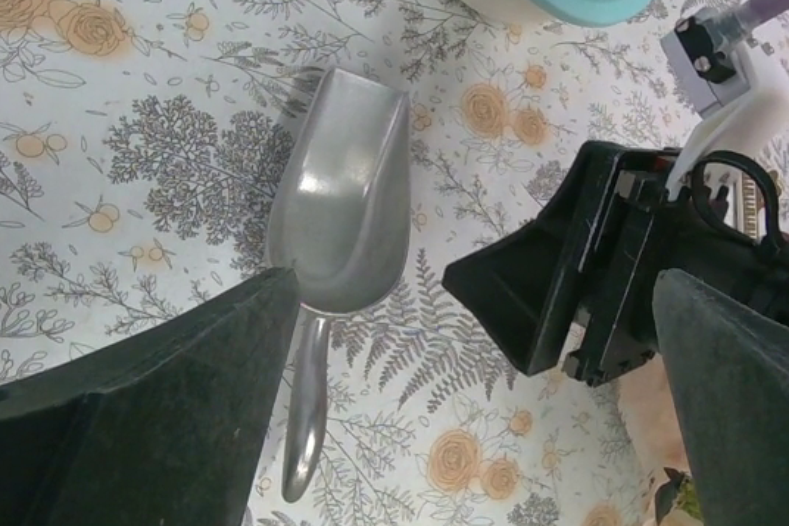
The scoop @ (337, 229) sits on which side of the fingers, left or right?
For alignment with the scoop, the direction of travel is left.
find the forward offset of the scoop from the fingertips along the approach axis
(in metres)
Moving straight along its axis, the tool tip reaches the level of the scoop after 0.149 m.
